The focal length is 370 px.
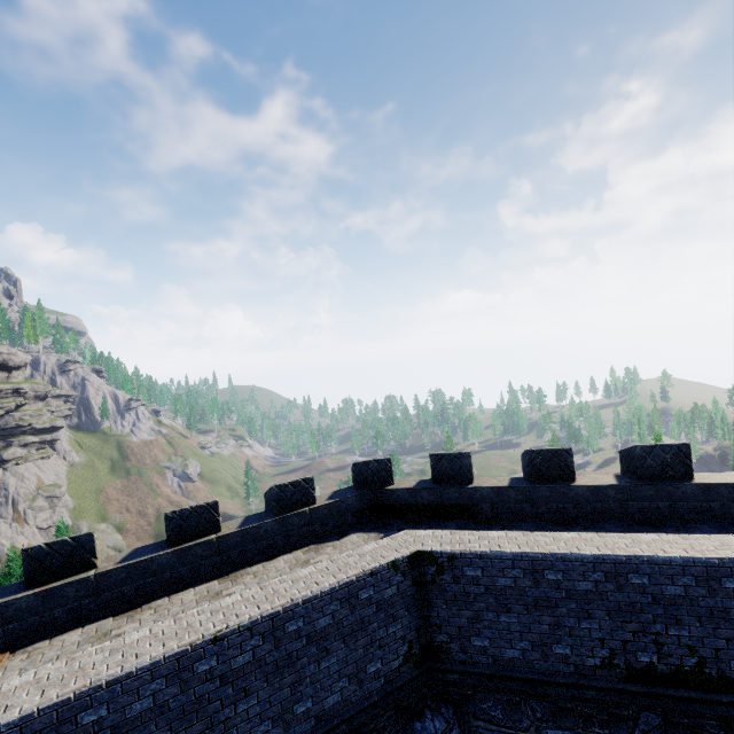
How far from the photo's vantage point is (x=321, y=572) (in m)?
7.64

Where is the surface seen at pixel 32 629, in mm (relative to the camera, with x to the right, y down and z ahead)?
(-7323, 5740, 8039)

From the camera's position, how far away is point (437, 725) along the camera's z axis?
8.09 m

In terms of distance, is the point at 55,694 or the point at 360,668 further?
the point at 360,668

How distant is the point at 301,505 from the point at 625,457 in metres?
10.3

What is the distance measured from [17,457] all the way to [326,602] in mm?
94448

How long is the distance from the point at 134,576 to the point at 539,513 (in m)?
11.2

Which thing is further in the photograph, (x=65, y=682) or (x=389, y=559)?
(x=389, y=559)

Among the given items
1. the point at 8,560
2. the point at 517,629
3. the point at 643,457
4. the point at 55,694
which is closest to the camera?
the point at 55,694

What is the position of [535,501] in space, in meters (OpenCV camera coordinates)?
(5.13, 4.11, 11.20)

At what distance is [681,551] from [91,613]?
1276cm

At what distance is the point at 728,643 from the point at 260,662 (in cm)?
845

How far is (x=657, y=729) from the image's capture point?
7434 millimetres

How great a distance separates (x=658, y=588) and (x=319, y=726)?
6909 mm

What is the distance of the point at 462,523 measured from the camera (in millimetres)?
11516

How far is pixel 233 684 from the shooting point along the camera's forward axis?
6242mm

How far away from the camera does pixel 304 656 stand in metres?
6.84

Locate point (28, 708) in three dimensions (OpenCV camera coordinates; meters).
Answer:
(-4.66, 4.69, 5.04)

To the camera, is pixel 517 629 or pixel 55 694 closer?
pixel 55 694

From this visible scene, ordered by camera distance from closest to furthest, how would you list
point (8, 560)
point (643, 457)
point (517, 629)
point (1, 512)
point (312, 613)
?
point (312, 613)
point (517, 629)
point (643, 457)
point (8, 560)
point (1, 512)

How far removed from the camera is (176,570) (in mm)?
9477

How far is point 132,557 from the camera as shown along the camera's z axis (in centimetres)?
925

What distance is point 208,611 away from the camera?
6742mm
